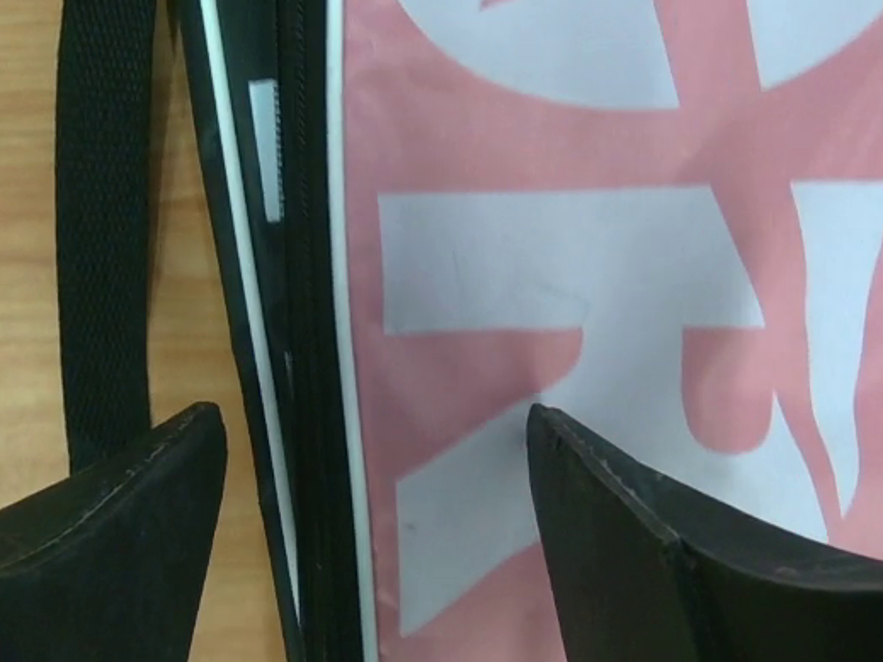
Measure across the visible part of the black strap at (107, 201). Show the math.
True size ~ 2.0 cm
Edges: (56, 200), (150, 202)
Apparent size = sqrt((150 - 56)**2 + (202 - 200)**2) = 94 px
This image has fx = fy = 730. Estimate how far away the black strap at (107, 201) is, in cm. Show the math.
Distance = focal length * true size / apparent size = 730 * 2.0 / 94 = 15.5 cm
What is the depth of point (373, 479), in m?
0.168
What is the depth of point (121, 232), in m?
0.161
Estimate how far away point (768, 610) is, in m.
0.068
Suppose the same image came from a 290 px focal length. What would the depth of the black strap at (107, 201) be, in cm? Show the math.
Distance = focal length * true size / apparent size = 290 * 2.0 / 94 = 6.2 cm
